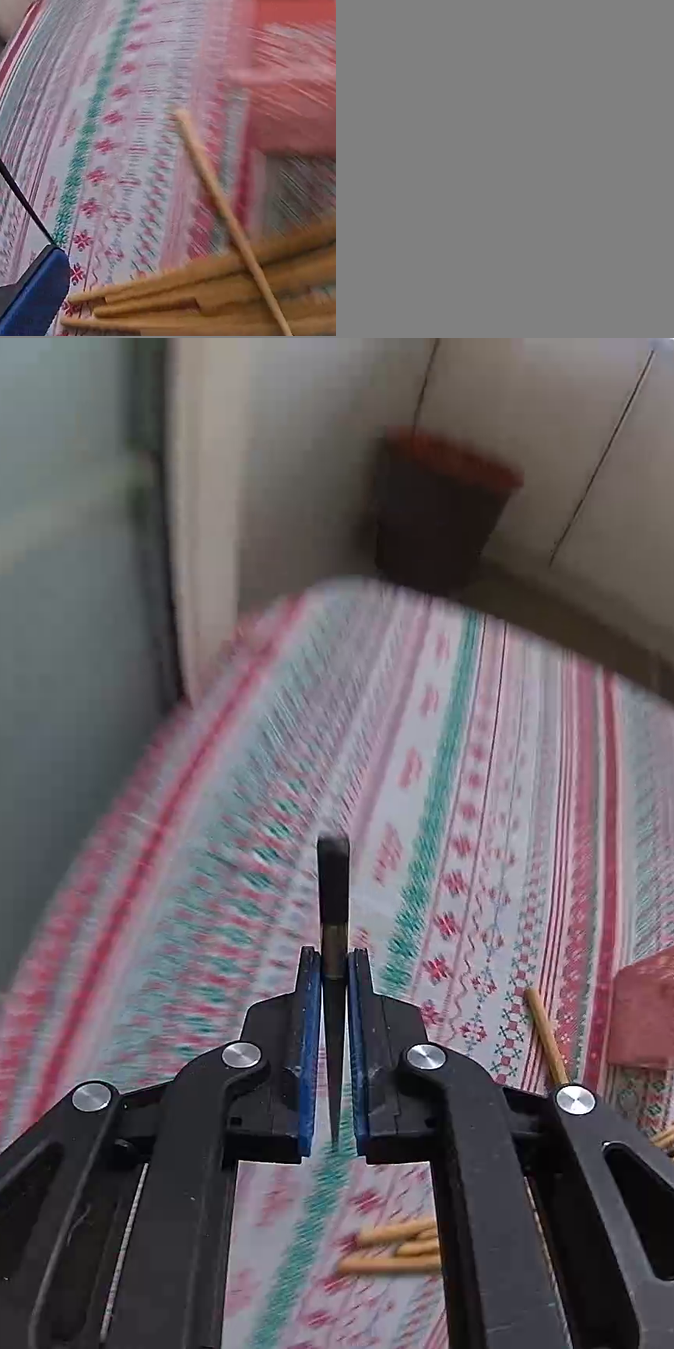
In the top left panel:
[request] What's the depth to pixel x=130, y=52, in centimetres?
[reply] 34.3
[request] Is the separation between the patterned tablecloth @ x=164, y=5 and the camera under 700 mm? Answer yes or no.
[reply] Yes
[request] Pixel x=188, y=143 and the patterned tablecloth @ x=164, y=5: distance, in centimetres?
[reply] 16.9
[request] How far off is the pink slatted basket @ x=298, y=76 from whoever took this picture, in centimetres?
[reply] 16.1
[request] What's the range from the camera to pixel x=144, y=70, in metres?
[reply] 0.328
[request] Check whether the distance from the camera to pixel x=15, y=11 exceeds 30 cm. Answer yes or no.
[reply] Yes
